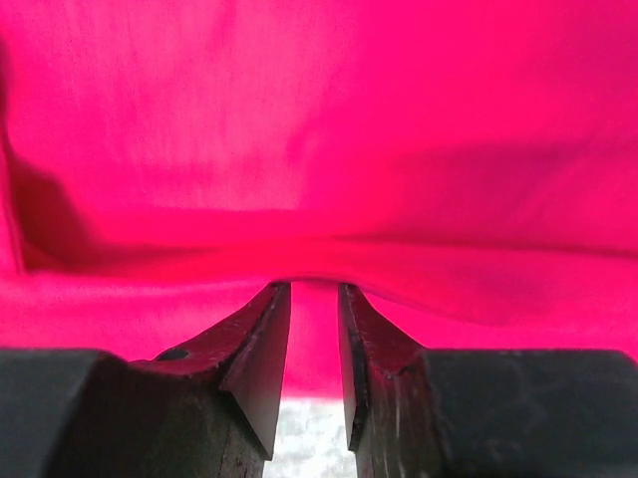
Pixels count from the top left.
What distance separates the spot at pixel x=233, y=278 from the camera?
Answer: Approximately 14.7 cm
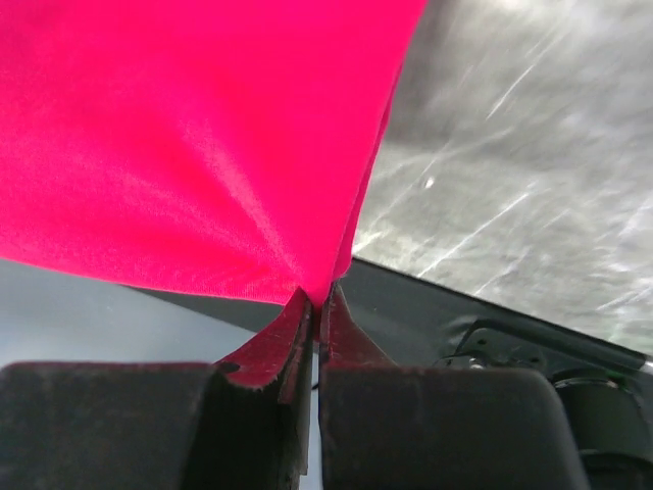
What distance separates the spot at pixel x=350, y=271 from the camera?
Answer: Approximately 29.5 cm
